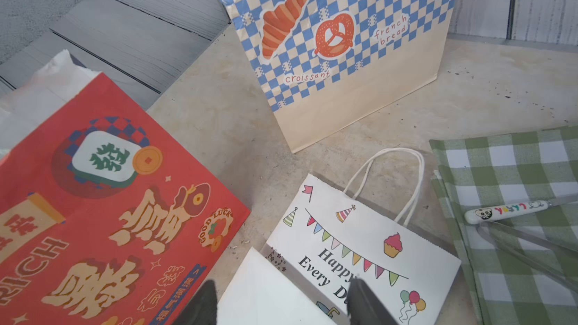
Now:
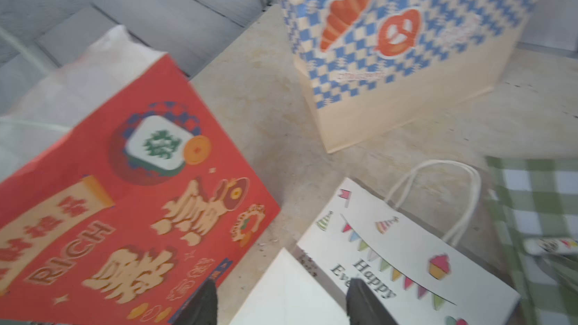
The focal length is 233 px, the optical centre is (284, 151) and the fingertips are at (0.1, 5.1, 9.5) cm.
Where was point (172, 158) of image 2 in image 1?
[122, 170]
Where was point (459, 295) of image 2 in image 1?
[411, 269]
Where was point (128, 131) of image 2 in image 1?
[72, 148]
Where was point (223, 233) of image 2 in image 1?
[190, 239]
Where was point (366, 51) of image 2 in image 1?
[308, 54]
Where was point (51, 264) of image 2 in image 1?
[4, 284]
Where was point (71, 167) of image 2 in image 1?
[14, 186]
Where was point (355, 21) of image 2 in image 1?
[292, 28]
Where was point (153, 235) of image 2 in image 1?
[112, 246]
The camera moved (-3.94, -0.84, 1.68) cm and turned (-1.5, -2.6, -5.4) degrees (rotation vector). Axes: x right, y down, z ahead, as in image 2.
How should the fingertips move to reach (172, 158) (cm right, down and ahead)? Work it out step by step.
Match in image 1: (122, 170)
Lens distortion: small
Without the rotation = (122, 170) rotated by (1.5, 2.6, 5.4) degrees = (137, 149)
Parallax in x = 137 - 172 = -35 px
Pixels from centre = 137 - 284 = -147 px
Depth = (focal length * move right - pixels from centre * move ahead) / parallax = (233 * (-3.94) - (-147) * 1.68) / (-35) = (-918.02 - (-246.96)) / (-35) = -671.06 / (-35) = 19.2 cm
Right of the camera = (x - centre x) * depth / focal length = (172 - 284) * 19.2 / 233 = -9.2 cm
Down from the camera = (y - centre y) * depth / focal length = (158 - 151) * 19.2 / 233 = 0.6 cm
Offset = (right, down, depth) - fingertips = (-9.2, 0.6, 19.2) - (0.1, 5.1, 9.5) = (-9.3, -4.5, 9.7) cm
Between the fingers? no
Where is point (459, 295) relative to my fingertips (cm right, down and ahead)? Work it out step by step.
Match in image 1: (411, 269)
Lens distortion: small
Without the rotation = (411, 269) rotated by (1.5, 2.6, 5.4) degrees = (412, 276)
Parallax in x = 412 - 459 = -47 px
Pixels from centre = 412 - 284 = 128 px
Depth = (focal length * move right - pixels from centre * move ahead) / parallax = (233 * (-3.94) - 128 * 1.68) / (-47) = (-918.02 - 215.04) / (-47) = -1133.06 / (-47) = 24.1 cm
Right of the camera ~ 18.2 cm
Down from the camera ~ 13.9 cm
Offset = (right, down, depth) - fingertips = (18.2, 13.9, 24.1) - (0.1, 5.1, 9.5) = (18.1, 8.8, 14.6) cm
Between the fingers? no
